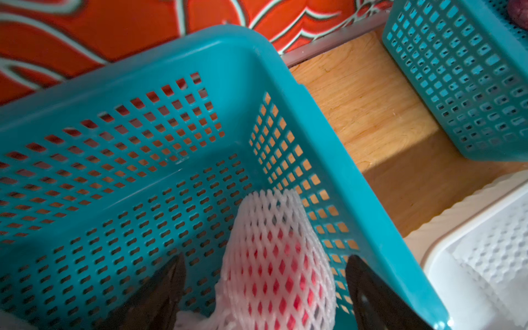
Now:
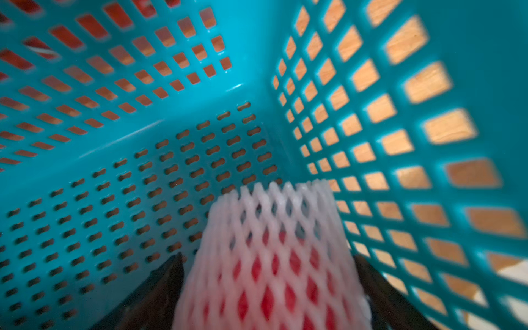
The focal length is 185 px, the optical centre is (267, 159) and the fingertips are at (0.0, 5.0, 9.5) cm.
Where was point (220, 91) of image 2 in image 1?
[218, 148]
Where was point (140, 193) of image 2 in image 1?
[166, 218]
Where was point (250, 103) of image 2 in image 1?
[237, 154]
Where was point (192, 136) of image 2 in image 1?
[200, 177]
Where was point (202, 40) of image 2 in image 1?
[205, 117]
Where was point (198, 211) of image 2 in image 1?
[206, 225]
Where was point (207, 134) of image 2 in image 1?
[210, 175]
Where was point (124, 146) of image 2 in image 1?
[155, 188]
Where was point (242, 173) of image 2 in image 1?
[234, 198]
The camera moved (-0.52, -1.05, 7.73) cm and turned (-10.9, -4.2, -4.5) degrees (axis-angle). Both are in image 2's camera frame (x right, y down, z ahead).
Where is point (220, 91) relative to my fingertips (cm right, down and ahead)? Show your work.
Same point in image 1: (218, 148)
Lens distortion: small, but non-square pixels can throw off triangulation
Depth ~ 12.6 cm
Right of the camera ~ -3.2 cm
Down from the camera ~ -4.4 cm
From the fingertips = (right, down, depth) - fingertips = (-3.2, -4.4, 12.6) - (0.0, 5.0, 9.5) = (-3.2, -9.4, 3.1) cm
Between the fingers? no
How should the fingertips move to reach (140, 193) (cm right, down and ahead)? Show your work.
Same point in image 1: (166, 218)
Lens distortion: small
With the camera's turn undone = (166, 218) rotated by (10.9, 4.2, 4.5) degrees = (184, 173)
Disparity in x = 184 - 140 = 44 px
Pixels from centre = 184 - 267 = -83 px
Depth = (focal length * move right - pixels from centre * move ahead) / disparity = (185 * (-0.52) - (-83) * 7.73) / 44 = (-96.2 - (-641.59)) / 44 = 545.39 / 44 = 12.4 cm
Right of the camera ~ -8.5 cm
Down from the camera ~ 2.1 cm
From the fingertips = (right, down, depth) - fingertips = (-8.5, 2.1, 12.4) - (0.0, 5.0, 9.5) = (-8.5, -2.9, 2.9) cm
Between the fingers? no
